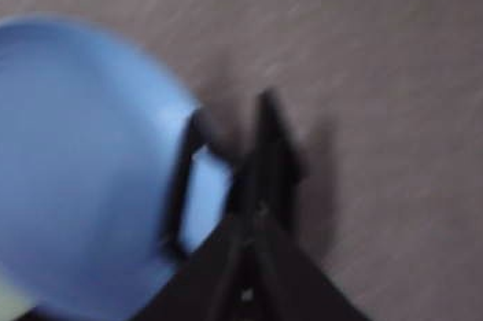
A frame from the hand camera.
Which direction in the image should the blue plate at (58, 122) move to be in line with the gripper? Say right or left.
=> Right.
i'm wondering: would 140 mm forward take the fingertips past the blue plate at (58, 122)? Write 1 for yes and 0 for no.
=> 0
